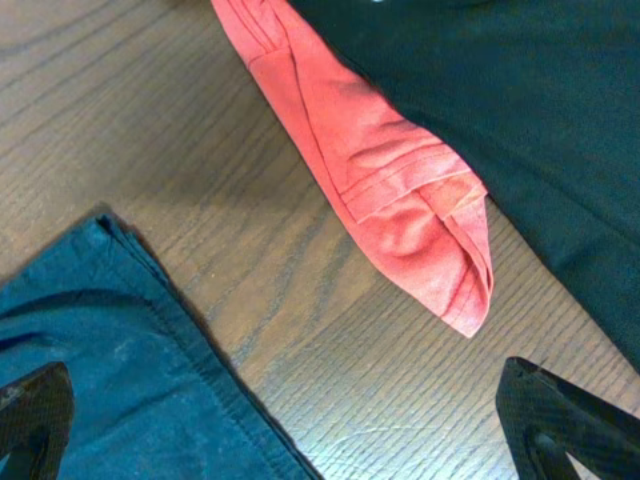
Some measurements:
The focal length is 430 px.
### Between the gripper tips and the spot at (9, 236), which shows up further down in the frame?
The gripper tips.

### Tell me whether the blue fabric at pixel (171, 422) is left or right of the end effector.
Left.

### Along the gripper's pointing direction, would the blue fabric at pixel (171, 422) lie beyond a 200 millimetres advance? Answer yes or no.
No.

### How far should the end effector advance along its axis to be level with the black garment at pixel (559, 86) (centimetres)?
16.9 centimetres.

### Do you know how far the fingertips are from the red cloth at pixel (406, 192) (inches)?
5.7 inches.

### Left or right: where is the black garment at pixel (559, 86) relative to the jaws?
Right.

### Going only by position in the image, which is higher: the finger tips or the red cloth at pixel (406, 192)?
The red cloth at pixel (406, 192).

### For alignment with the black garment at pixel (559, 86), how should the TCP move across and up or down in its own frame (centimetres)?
Right: 14.6 centimetres, then up: 5.0 centimetres.

